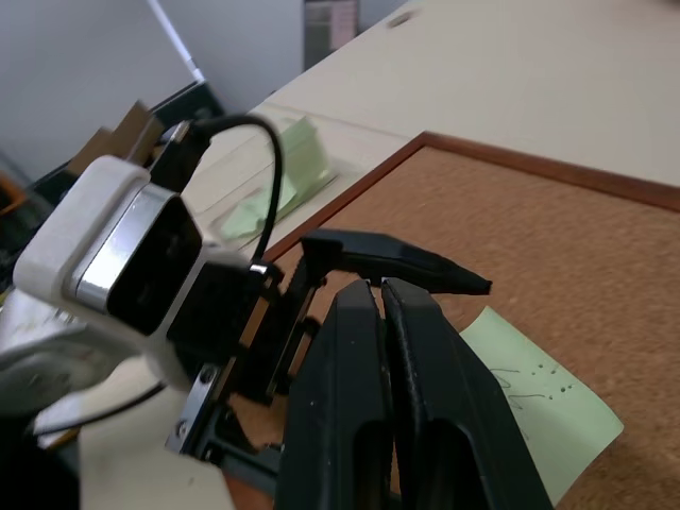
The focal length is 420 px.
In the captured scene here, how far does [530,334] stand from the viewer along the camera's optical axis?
20.6 centimetres

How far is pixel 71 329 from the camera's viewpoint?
0.215 metres

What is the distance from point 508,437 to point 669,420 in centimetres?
14.6

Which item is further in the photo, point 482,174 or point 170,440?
point 482,174

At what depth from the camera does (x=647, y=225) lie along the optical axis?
8.74 inches

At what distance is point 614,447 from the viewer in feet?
0.515

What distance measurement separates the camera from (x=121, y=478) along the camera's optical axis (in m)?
0.266

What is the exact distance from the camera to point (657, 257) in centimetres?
20.6

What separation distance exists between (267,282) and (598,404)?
136 mm

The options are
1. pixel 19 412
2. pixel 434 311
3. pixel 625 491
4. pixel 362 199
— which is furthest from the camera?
pixel 362 199

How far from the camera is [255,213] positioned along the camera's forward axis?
16.98 inches

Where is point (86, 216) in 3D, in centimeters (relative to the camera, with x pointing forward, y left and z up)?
(11.8, 7.1, 1.1)

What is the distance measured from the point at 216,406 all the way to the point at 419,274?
0.282 feet

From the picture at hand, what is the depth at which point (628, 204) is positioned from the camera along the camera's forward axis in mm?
237

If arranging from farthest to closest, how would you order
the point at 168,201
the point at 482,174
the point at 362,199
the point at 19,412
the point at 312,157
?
1. the point at 312,157
2. the point at 362,199
3. the point at 482,174
4. the point at 19,412
5. the point at 168,201

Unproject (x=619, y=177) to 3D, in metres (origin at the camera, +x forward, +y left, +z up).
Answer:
(0.252, -0.175, 0.048)

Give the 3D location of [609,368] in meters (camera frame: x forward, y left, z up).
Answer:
(0.178, -0.119, -0.049)

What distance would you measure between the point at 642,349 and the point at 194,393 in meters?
0.186

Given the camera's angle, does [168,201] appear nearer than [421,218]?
Yes

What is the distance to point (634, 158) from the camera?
10.61 inches

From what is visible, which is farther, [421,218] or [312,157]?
[312,157]

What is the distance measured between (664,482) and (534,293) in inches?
3.84

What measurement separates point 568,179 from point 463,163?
8.7 cm
